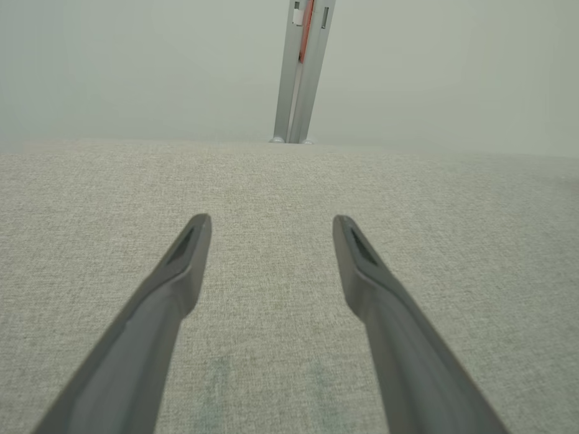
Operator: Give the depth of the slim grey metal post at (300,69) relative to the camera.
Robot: 24 inches.
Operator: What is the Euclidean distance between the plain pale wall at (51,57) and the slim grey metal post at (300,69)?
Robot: 18 inches.
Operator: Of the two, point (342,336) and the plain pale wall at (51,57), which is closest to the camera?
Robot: Point (342,336).
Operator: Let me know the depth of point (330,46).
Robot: 23 inches.
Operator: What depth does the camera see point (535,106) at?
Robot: 31 inches.
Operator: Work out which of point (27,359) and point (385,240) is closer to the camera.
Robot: Point (27,359).
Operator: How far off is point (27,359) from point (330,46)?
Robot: 25 inches.
